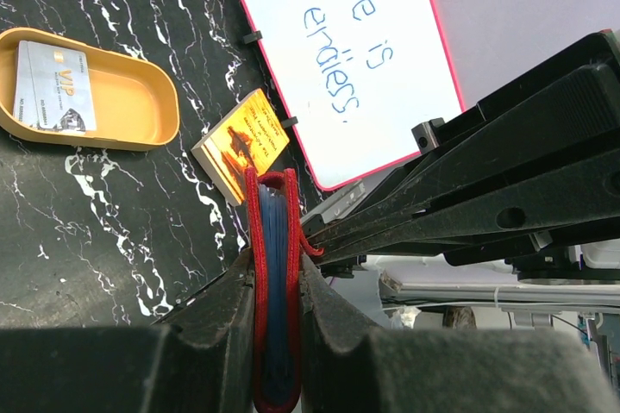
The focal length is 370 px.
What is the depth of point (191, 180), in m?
0.517
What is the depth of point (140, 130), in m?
0.464
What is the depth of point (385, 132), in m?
0.673
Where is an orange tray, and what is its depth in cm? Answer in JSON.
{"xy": [133, 88], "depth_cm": 46.2}
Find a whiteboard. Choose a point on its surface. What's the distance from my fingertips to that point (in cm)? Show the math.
Where the fingertips would meet: pixel (277, 254), depth ≈ 14.9 cm
Whiteboard: pixel (354, 52), depth ≈ 63.8 cm
Forward = object depth − fingertip depth = 63.8 − 14.9 = 48.9 cm
Right of the fingertips ≈ 12.6 cm
Down from the fingertips ≈ -29.0 cm
Distance = √(forward² + right² + down²) = √(48.9² + 12.6² + (-29.0)²) = 58.2 cm
